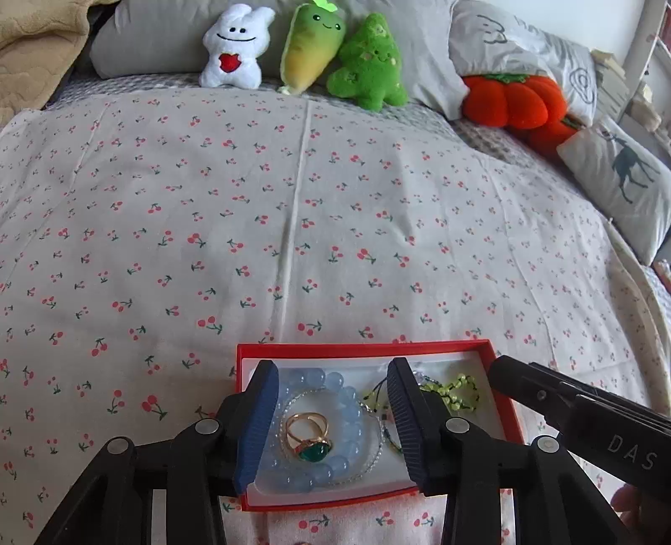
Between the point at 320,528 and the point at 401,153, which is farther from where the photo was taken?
the point at 401,153

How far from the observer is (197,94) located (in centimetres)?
34.9

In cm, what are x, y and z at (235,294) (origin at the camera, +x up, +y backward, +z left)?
(-1.0, -23.8, 8.1)

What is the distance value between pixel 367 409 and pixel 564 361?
0.870 feet

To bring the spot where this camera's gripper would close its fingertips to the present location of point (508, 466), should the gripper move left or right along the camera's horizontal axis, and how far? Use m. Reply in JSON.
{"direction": "right", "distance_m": 0.042}

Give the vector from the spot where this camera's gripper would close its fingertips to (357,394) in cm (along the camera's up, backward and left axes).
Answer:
(-3.5, -5.1, -1.3)

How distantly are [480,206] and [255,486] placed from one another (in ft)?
1.39

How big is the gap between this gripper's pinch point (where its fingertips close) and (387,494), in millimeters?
82

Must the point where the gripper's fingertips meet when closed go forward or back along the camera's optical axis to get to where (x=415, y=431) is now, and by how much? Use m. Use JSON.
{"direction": "back", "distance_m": 0.056}

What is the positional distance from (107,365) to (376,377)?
19.2 centimetres

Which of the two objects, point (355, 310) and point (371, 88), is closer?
point (355, 310)

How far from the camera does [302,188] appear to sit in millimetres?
337

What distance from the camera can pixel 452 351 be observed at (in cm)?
21.0

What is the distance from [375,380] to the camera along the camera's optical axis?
0.19m

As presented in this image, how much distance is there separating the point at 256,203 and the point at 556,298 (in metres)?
0.40

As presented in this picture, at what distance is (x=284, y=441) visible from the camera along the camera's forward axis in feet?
0.49

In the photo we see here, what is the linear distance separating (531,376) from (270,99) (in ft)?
1.47

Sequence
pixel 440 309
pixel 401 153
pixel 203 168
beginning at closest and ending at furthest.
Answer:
pixel 440 309 → pixel 203 168 → pixel 401 153

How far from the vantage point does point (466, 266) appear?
1.086 feet

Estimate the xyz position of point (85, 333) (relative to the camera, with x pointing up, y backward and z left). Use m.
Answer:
(-0.040, -0.180, 0.196)

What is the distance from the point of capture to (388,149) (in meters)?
0.38

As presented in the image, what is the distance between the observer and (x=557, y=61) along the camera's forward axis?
62.7 cm

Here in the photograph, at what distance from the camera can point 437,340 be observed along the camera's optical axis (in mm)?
266

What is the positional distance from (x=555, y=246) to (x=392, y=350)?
39.8 cm

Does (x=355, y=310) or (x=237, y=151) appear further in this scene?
(x=237, y=151)

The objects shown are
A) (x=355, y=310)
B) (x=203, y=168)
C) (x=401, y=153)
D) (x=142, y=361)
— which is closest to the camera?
(x=142, y=361)

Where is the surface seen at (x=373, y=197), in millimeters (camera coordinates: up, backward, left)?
(99, -350, -43)
